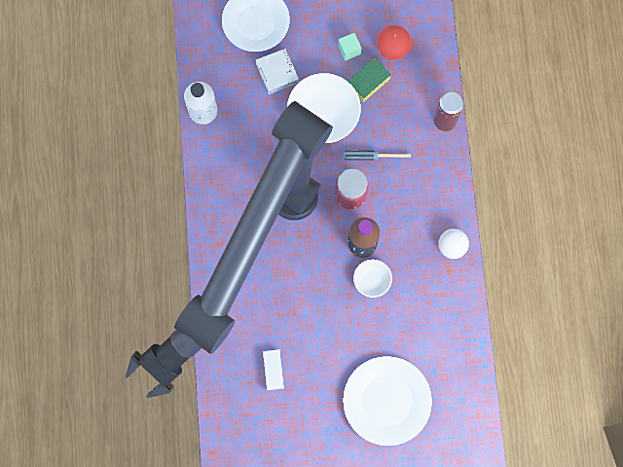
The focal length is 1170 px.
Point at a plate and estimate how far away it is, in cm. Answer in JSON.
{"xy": [255, 23], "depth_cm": 273.2}
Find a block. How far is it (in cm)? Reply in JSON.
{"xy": [273, 370], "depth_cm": 253.4}
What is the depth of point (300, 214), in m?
2.599
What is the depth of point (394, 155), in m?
2.650
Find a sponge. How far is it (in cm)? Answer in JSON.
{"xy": [369, 79], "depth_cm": 267.2}
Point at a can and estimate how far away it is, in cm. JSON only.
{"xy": [448, 111], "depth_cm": 255.0}
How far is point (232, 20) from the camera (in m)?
2.728
